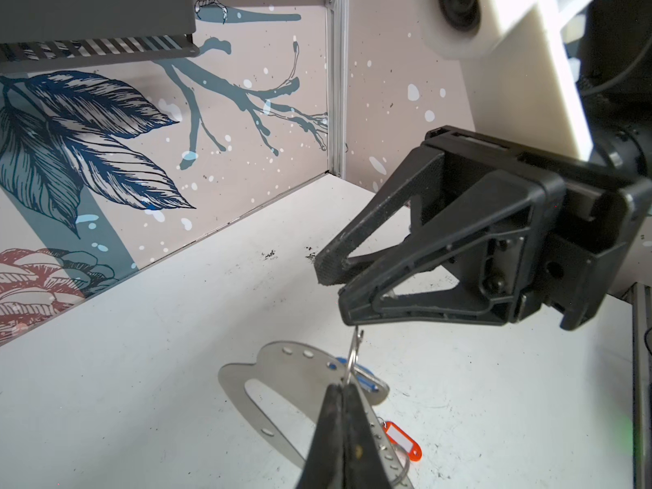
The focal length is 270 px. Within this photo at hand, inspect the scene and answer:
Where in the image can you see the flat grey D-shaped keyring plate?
[289, 381]

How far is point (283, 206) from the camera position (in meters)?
0.693

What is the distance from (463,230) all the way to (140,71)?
1.832 ft

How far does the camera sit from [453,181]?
5.20 inches

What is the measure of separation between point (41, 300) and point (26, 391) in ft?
0.509

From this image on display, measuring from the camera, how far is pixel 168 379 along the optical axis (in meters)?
0.381

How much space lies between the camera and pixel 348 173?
862mm

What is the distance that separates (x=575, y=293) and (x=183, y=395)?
1.360ft

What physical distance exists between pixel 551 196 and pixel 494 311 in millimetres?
55

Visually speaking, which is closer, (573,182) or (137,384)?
(573,182)

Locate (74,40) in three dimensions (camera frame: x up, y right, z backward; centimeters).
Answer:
(19.5, -25.6, -29.0)

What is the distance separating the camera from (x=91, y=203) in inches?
18.75

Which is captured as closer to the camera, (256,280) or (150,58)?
(150,58)

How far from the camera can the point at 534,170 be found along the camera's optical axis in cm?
10.1

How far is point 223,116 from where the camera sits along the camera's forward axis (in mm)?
574

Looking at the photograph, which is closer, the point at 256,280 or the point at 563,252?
the point at 563,252

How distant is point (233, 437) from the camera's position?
0.328 metres

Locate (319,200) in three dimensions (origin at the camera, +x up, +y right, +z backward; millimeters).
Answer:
(108, -15, -713)
